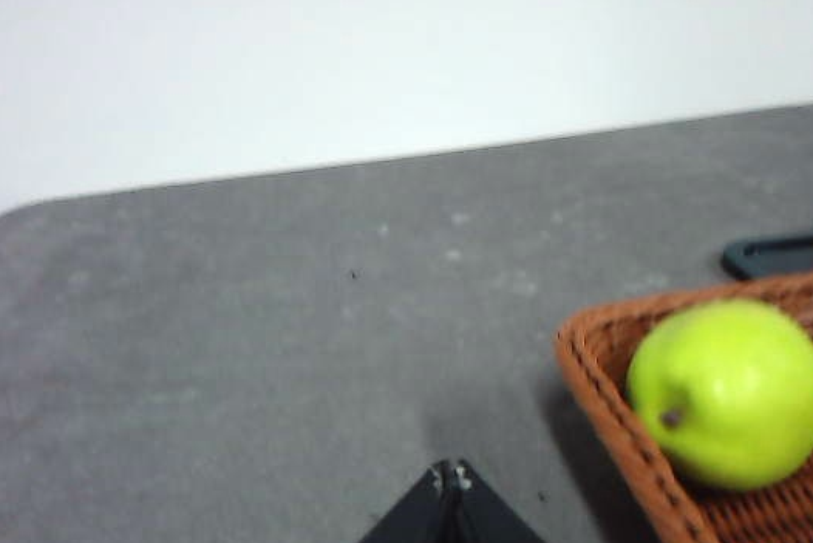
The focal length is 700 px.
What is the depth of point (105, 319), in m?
0.49
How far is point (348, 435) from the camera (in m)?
0.36
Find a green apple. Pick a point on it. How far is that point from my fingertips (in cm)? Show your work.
Where the fingertips would meet: pixel (450, 484), depth: about 13.3 cm
Green apple: pixel (728, 381), depth: about 24.7 cm
Ahead = object depth - fingertip depth = 24.7 - 13.3 = 11.4 cm
Right of the fingertips: about 9.8 cm
Down from the fingertips: about -1.3 cm
Total distance = sqrt(ahead^2 + right^2 + down^2) = sqrt(11.4^2 + 9.8^2 + (-1.3)^2) = 15.1 cm
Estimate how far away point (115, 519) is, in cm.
32.0
